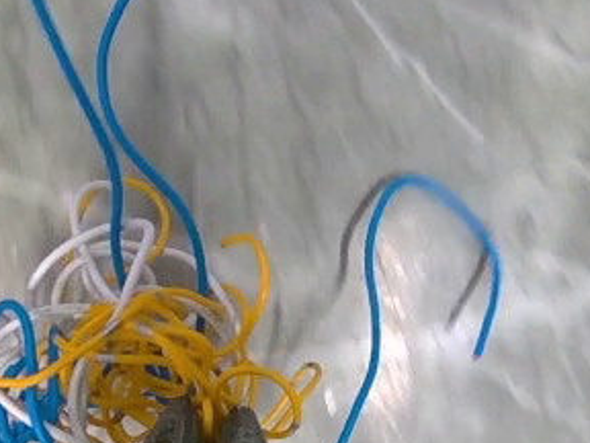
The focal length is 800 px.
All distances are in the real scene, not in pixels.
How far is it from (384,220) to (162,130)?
5.7cm

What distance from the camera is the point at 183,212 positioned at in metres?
0.19

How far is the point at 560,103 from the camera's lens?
198 mm

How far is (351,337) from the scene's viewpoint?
202 millimetres

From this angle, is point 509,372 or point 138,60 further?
point 509,372

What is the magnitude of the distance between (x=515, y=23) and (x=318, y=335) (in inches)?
3.39

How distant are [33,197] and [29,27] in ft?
0.12

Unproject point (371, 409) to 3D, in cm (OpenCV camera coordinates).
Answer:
(2.0, 4.9, 20.5)

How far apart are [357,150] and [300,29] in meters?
0.03

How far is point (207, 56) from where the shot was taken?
0.616 feet

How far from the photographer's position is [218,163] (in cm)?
19.2

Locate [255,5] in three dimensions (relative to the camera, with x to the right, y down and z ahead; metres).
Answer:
(-0.009, -0.048, 0.187)

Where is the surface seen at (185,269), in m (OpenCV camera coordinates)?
(-0.027, 0.012, 0.194)

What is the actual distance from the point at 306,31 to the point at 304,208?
0.04m

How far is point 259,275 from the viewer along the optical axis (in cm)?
19.7

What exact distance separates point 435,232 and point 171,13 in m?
0.08

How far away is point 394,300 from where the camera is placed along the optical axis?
0.660 ft

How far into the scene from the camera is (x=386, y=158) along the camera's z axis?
0.642 feet

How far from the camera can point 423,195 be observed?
0.649 feet
